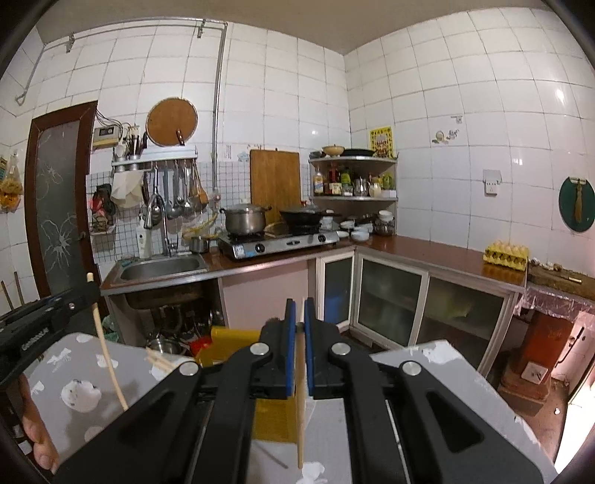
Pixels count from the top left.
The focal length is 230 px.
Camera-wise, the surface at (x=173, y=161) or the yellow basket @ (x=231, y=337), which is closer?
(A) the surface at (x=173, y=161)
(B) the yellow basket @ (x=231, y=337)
(B) the yellow basket @ (x=231, y=337)
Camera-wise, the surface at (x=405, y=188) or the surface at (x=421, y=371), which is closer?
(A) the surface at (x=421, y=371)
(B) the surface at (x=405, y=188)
(A) the surface at (x=421, y=371)
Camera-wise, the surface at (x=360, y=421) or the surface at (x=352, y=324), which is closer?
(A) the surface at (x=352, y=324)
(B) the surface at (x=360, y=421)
(B) the surface at (x=360, y=421)
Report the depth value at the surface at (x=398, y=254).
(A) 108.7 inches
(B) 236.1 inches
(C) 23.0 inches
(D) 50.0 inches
(D) 50.0 inches
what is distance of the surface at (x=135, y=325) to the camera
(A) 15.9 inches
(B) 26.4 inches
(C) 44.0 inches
(C) 44.0 inches
